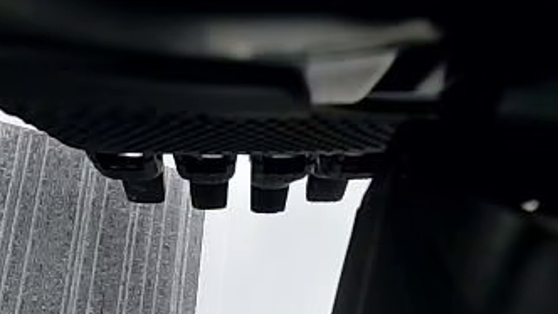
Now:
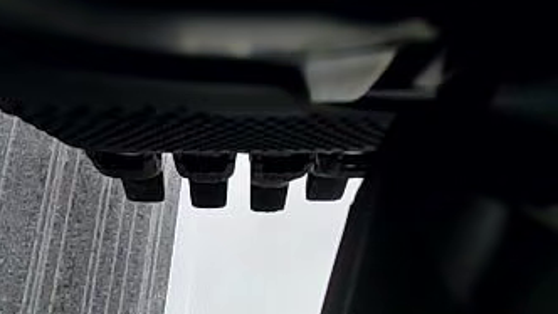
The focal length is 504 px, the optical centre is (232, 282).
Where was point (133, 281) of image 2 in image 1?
[161, 312]
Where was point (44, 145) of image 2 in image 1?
[73, 182]
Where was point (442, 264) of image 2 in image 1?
on the gripper
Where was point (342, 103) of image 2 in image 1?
on the gripper
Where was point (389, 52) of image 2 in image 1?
on the gripper
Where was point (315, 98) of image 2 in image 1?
on the gripper
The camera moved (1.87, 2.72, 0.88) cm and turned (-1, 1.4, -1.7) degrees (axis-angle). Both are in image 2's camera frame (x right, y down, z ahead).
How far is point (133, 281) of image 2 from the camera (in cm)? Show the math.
In image 1: (161, 312)
Lens distortion: small
With the camera's turn undone = (161, 312) rotated by (1, -1.4, 1.7) degrees = (148, 301)
Disparity in y = 301 − 281 = 20 px
Pixels from centre = 301 − 282 = 19 px
Depth = (focal length × move down − pixels from centre × move ahead) ÷ disparity = (504 × 2.72 − 19 × 0.88) ÷ 20 = (1370.88 − 16.72) ÷ 20 = 1354.16 ÷ 20 = 67.7 cm
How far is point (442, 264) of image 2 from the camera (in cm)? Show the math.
In image 1: it moves with the camera, so can't triangulate
Estimated depth ≈ 4.4 cm
